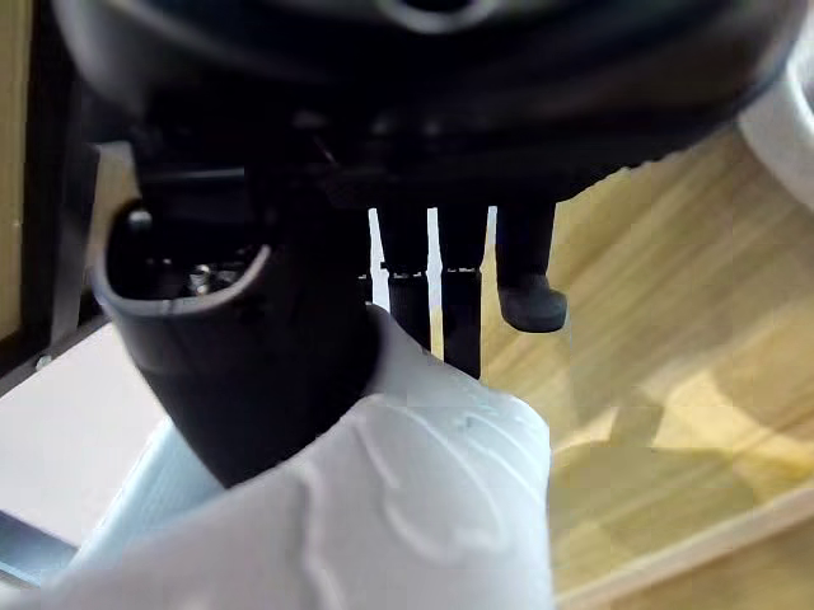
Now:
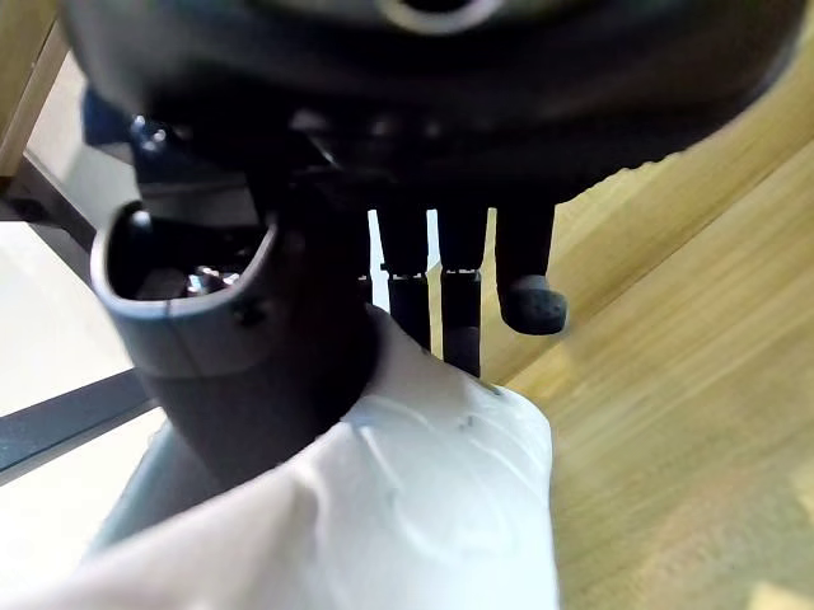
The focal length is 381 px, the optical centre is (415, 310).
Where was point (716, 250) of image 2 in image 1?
[594, 265]
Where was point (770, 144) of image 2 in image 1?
[619, 211]
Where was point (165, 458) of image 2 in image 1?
on the gripper
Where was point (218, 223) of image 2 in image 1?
on the gripper
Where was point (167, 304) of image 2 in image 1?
on the gripper
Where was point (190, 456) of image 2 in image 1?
on the gripper
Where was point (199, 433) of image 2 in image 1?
on the gripper
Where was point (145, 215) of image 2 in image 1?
on the gripper
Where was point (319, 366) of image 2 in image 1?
on the gripper
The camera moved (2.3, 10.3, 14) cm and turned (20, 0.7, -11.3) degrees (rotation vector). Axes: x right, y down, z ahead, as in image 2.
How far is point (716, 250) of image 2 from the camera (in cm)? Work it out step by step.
Same point in image 1: (594, 265)
Lens distortion: small
Without the rotation = (594, 265) rotated by (-20, -0.7, 11.3) degrees = (587, 436)
Disparity in y = 436 - 250 = 186 px
Pixels from centre = 436 - 310 = 126 px
Depth = (focal length * move down - pixels from centre * move ahead) / disparity = (381 * 10.3 - 126 * 14) / 186 = (3924.3 - 1764) / 186 = 2160.3 / 186 = 11.6 cm
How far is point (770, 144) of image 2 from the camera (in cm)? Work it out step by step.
Same point in image 1: (619, 211)
Lens distortion: small
Without the rotation = (619, 211) rotated by (-20, -0.7, 11.3) degrees = (613, 386)
Disparity in y = 386 - 144 = 242 px
Pixels from centre = 386 - 310 = 76 px
Depth = (focal length * move down - pixels from centre * move ahead) / disparity = (381 * 10.3 - 76 * 14) / 242 = (3924.3 - 1064) / 242 = 2860.3 / 242 = 11.8 cm
